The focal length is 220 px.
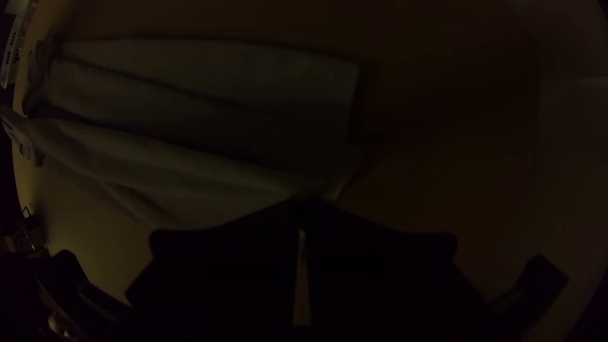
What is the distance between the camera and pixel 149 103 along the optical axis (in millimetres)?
137

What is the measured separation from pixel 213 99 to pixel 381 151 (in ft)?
0.45

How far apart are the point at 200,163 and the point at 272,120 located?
57 millimetres

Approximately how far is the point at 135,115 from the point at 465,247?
15.04 inches

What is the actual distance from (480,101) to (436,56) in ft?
0.24

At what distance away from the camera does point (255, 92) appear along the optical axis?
15.3 cm

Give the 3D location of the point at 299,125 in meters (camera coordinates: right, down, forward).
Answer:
(-0.002, -0.012, 0.137)

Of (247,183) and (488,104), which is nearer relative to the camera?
(247,183)

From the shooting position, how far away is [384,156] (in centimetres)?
17.6

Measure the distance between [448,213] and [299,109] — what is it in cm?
18.9

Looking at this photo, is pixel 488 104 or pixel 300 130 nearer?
pixel 300 130

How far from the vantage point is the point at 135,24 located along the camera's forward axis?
150mm

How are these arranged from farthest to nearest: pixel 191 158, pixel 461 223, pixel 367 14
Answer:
pixel 461 223 → pixel 367 14 → pixel 191 158

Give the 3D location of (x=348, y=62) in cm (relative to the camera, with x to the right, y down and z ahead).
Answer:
(3.5, -6.2, 15.4)

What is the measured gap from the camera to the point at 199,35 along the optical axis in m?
0.16

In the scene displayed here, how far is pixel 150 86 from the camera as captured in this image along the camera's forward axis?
0.15m

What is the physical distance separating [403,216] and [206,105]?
0.634 feet

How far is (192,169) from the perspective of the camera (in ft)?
0.44

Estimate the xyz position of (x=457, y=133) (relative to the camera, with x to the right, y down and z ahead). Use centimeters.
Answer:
(15.3, -1.0, 17.6)

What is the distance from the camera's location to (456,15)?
0.523 ft

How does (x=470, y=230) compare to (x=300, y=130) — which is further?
(x=470, y=230)

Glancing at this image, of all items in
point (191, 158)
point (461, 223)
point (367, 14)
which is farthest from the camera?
point (461, 223)

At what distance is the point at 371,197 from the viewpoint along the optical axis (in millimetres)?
180
